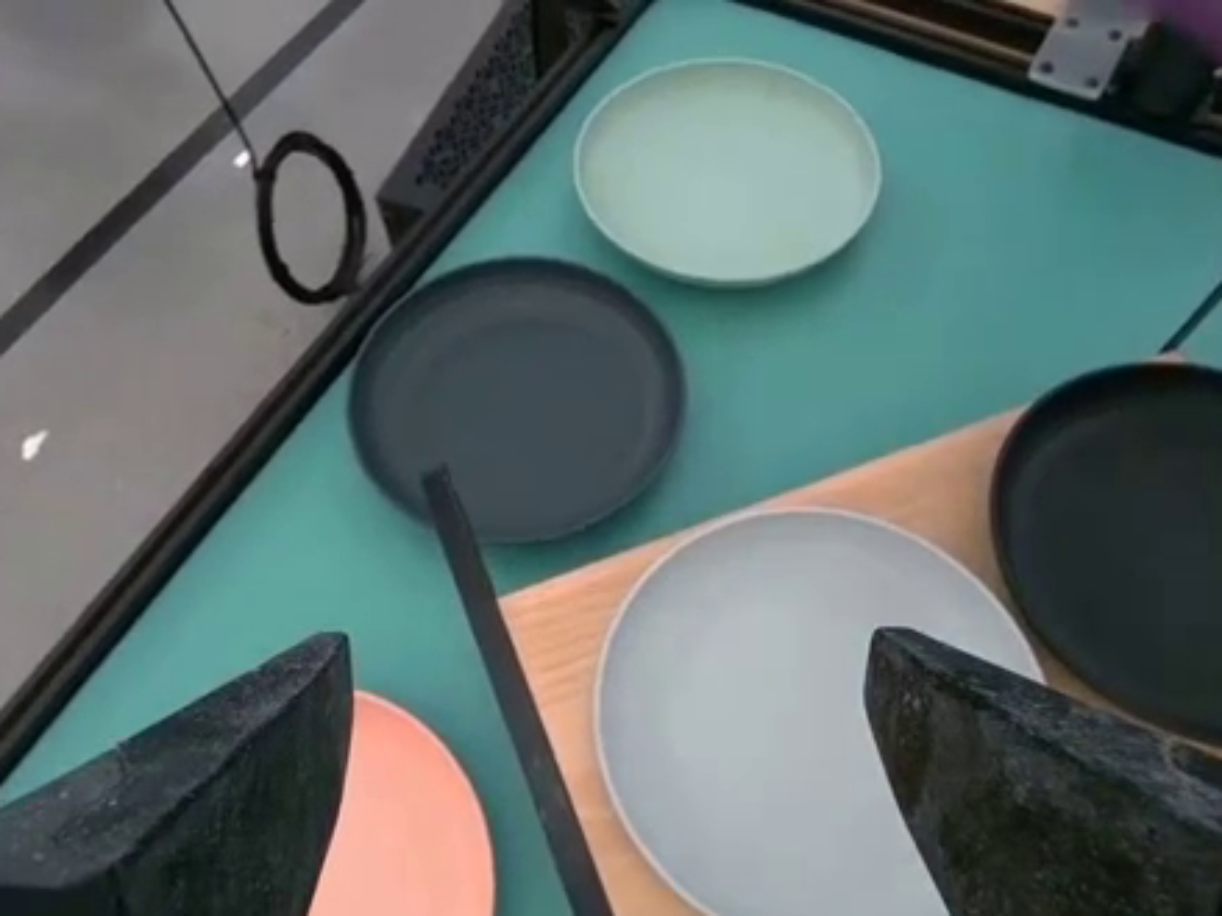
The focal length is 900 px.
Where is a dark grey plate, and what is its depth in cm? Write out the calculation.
Location: (519, 396)
Endpoints: (349, 400), (683, 400)
Apparent size = 683 − 349 = 334 px
Actual size ≈ 19.6 cm
Depth = focal length × actual size ÷ apparent size = 900 × 19.6 ÷ 334 = 52.8 cm
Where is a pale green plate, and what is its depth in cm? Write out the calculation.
Location: (727, 168)
Endpoints: (574, 174), (881, 174)
Apparent size = 881 − 574 = 307 px
Actual size ≈ 20.0 cm
Depth = focal length × actual size ÷ apparent size = 900 × 20.0 ÷ 307 = 58.6 cm
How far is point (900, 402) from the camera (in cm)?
53.2
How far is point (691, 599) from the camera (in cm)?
43.2
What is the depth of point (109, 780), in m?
0.067
